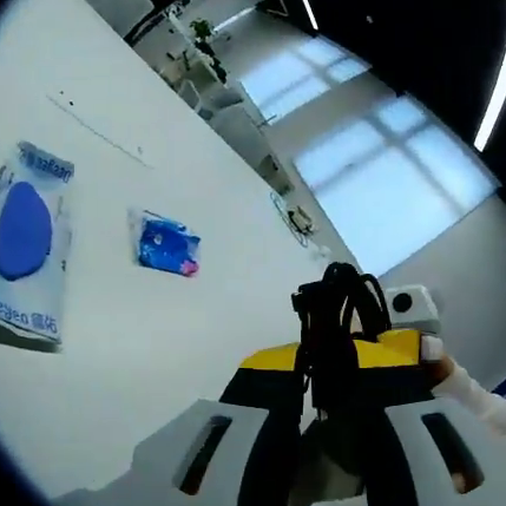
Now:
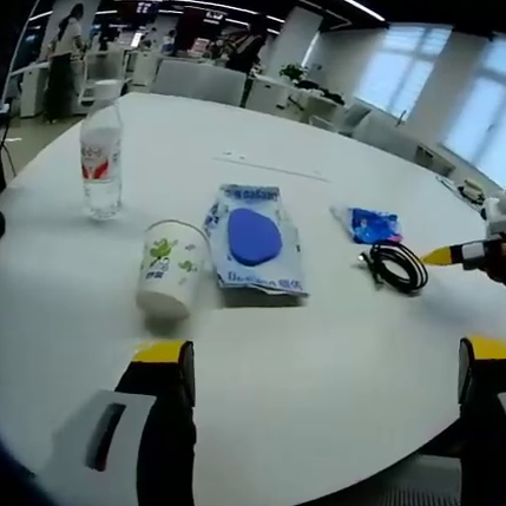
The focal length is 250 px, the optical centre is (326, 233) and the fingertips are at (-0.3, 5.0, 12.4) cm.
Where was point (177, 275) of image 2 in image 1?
out of view
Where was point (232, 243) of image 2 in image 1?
out of view
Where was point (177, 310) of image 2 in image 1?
out of view
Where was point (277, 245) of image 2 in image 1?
[44, 253]
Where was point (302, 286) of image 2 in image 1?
[58, 326]
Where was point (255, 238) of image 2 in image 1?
[23, 235]
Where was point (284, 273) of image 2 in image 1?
[41, 301]
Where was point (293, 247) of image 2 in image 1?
[58, 261]
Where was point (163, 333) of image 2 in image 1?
out of view
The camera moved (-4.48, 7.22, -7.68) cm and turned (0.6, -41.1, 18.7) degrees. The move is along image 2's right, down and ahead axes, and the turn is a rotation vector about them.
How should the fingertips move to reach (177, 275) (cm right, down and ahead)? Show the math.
Match in image 1: out of view, so can't triangulate
Depth by eye ≈ 18.1 cm
Right of the camera ≈ -12.5 cm
Down from the camera ≈ 3.5 cm
Offset = (right, down, depth) - fingertips = (-12.5, 3.5, 18.1) - (-0.3, 5.0, 12.4) = (-12.2, -1.5, 5.7) cm
Between the fingers? no
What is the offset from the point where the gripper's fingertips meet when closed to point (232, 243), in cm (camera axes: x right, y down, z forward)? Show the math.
Match in image 1: out of view, so can't triangulate
Depth by eye ≈ 29.9 cm
Right of the camera ≈ -11.8 cm
Down from the camera ≈ 1.2 cm
Offset = (right, down, depth) - fingertips = (-11.8, 1.2, 29.9) - (-0.3, 5.0, 12.4) = (-11.5, -3.8, 17.5) cm
Between the fingers? no
